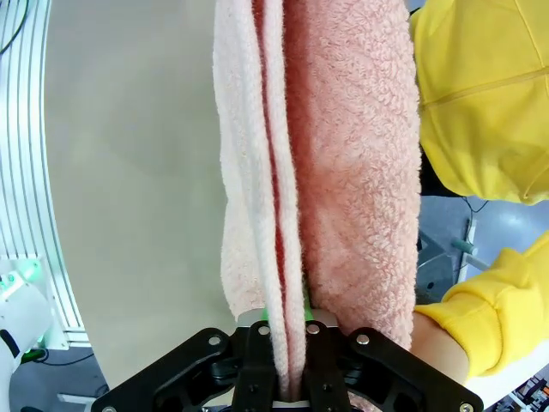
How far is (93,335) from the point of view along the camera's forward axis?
0.457 m

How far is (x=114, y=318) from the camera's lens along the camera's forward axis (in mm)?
459

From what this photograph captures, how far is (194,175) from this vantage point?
1.420 feet

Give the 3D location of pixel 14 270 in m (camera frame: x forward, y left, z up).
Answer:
(0.508, 0.587, -0.131)

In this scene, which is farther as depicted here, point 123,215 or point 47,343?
point 47,343

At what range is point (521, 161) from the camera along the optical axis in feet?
1.038

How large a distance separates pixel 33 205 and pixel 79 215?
0.741ft

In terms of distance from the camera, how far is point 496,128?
338mm

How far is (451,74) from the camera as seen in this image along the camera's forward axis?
0.389 metres

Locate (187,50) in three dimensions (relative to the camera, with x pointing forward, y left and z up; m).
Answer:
(0.385, 0.125, 0.228)

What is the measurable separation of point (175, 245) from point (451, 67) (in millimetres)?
504

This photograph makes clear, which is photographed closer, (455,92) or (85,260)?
(455,92)

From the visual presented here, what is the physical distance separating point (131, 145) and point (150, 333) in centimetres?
31.4

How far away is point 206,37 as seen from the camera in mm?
385

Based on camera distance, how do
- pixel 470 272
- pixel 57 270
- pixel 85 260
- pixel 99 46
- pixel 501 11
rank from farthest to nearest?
pixel 470 272 > pixel 57 270 > pixel 85 260 > pixel 99 46 > pixel 501 11

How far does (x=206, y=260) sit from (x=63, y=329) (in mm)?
453

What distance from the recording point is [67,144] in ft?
1.239
